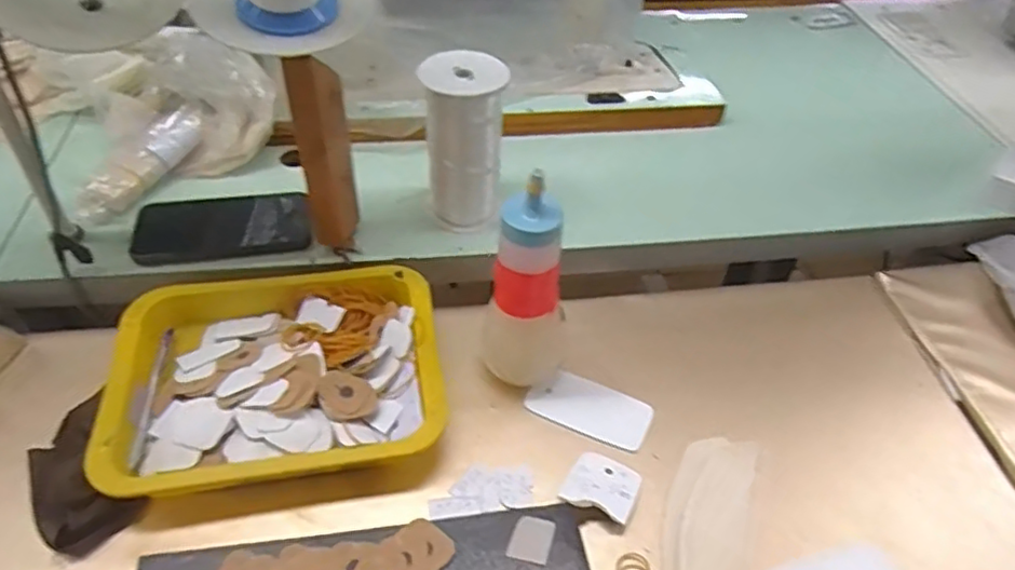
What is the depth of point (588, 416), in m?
0.575
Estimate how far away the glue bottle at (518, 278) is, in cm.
53.8
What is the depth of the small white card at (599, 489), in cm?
51.8
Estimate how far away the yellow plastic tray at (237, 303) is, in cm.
55.9
